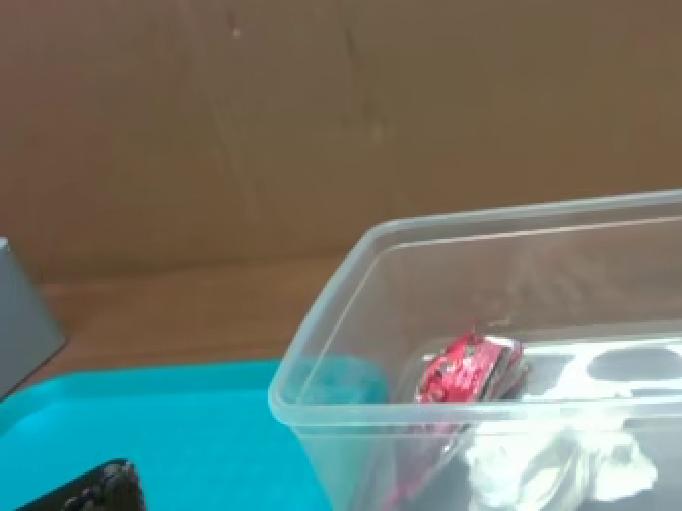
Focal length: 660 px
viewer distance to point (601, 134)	54.6 cm
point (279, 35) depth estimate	58.8 cm
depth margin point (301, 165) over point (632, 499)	40.6 cm
